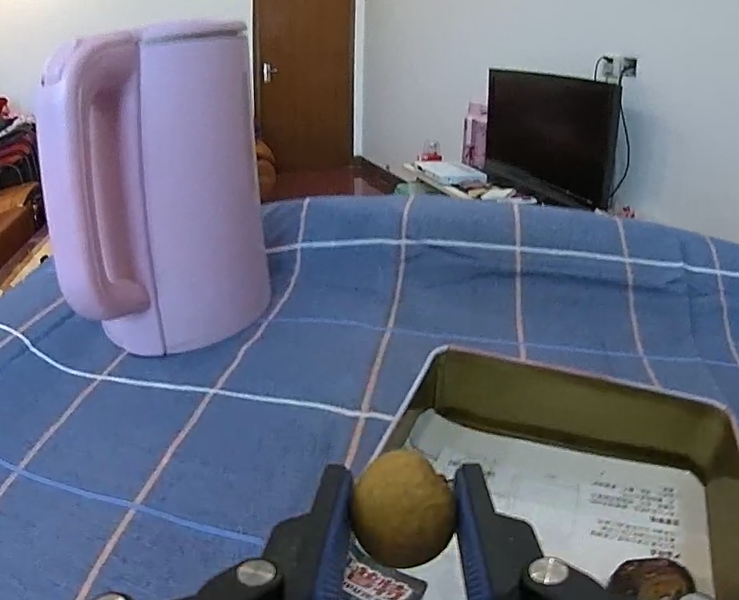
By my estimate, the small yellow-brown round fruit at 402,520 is 0.098 m from the camera.
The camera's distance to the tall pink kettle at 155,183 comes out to 0.268 m.
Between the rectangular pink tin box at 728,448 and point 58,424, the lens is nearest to the rectangular pink tin box at 728,448.
